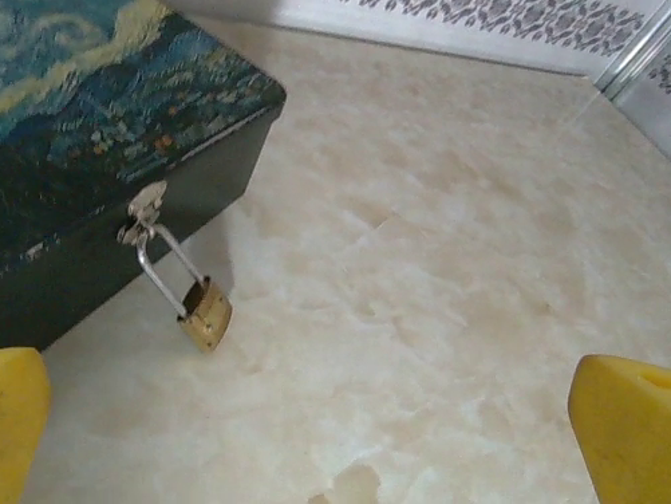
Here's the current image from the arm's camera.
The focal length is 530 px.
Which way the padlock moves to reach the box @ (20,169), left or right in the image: left.
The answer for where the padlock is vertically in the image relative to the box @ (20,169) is down.
